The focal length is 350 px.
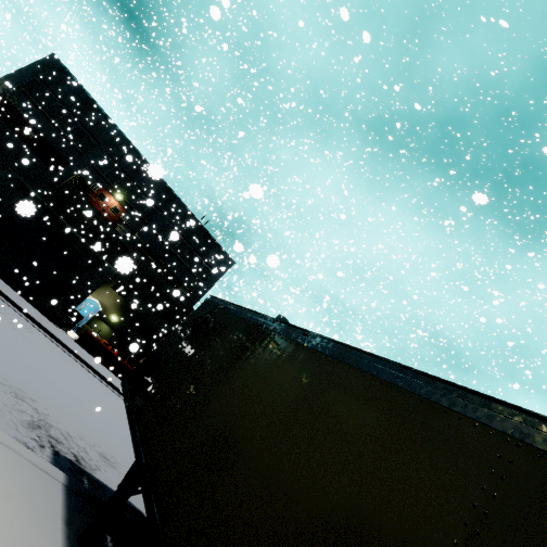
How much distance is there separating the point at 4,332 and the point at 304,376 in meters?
13.4

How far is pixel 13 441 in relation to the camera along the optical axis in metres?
5.98

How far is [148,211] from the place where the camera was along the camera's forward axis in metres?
34.0

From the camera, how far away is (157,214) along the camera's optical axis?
34.5 m

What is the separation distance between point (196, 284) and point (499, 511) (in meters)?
35.5

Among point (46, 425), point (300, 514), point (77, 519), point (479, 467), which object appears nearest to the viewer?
point (479, 467)

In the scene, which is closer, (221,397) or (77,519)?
(221,397)

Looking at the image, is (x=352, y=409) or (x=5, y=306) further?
(x=5, y=306)

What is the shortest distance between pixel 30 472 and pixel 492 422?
646cm

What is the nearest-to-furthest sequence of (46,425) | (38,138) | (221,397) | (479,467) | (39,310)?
1. (479,467)
2. (221,397)
3. (46,425)
4. (39,310)
5. (38,138)

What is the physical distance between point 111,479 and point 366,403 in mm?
8295

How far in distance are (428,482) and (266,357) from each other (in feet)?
9.49

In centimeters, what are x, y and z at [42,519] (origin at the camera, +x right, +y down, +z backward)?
(-303, 323, -491)

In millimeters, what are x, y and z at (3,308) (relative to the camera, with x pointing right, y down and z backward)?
(-12411, 1581, -16600)

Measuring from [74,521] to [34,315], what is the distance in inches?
700

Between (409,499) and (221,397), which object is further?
(221,397)

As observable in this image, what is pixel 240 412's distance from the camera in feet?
14.9

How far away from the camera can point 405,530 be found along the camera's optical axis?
240 centimetres

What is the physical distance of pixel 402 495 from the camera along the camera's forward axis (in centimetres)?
257

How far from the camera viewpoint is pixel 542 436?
88.7 inches

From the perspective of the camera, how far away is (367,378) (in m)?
3.60

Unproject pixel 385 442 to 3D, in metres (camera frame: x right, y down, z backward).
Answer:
(0.94, 1.40, -2.95)

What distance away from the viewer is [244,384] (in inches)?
196
